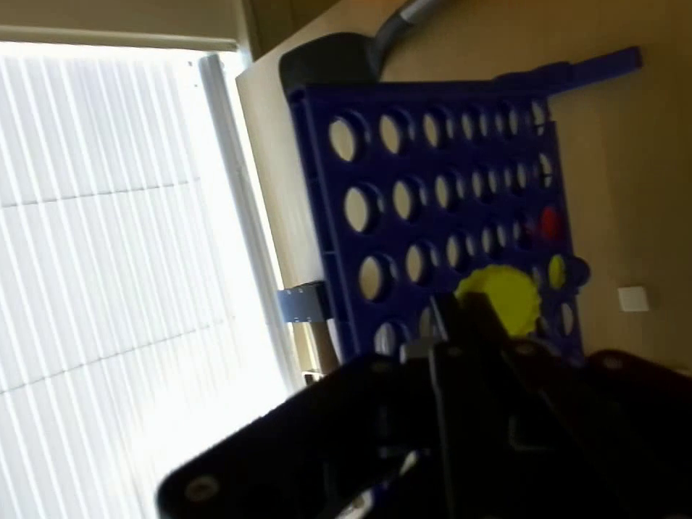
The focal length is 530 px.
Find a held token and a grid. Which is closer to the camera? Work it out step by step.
Held token: pixel (511, 297), depth: about 16.8 cm
Grid: pixel (378, 169), depth: about 26.2 cm
Depths: 16.8 < 26.2
Closer to the camera: held token
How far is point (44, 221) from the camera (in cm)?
63.8
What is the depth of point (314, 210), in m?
0.253
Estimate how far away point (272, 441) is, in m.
0.095
